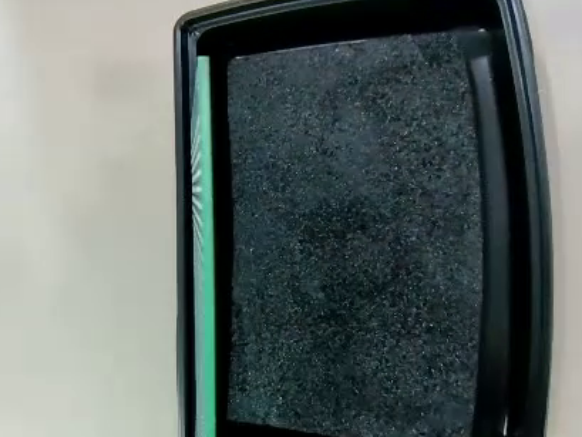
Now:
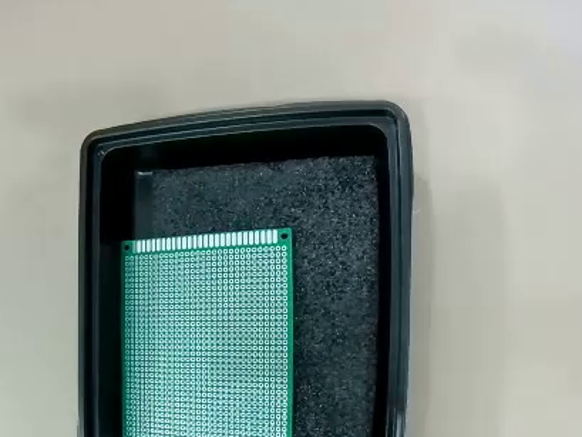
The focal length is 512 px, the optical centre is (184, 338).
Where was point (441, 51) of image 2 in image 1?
out of view
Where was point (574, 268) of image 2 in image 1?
out of view
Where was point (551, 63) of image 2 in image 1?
out of view
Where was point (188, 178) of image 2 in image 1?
[266, 63]
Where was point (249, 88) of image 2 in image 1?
out of view
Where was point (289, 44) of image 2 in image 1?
out of view
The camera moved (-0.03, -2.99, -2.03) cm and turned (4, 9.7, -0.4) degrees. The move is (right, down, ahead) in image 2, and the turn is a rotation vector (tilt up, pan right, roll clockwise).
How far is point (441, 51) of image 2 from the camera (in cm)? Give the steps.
Same point in image 1: out of view, so can't triangulate
Depth ≈ 18.5 cm
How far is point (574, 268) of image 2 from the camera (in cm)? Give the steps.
Same point in image 1: out of view, so can't triangulate
Depth ≈ 16.9 cm
